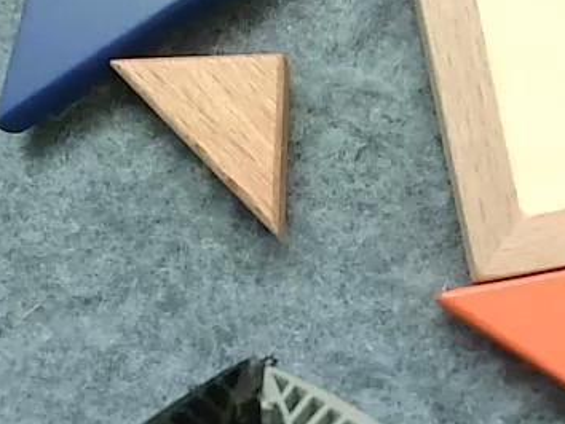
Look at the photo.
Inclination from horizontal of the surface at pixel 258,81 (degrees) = 4
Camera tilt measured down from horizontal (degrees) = 76
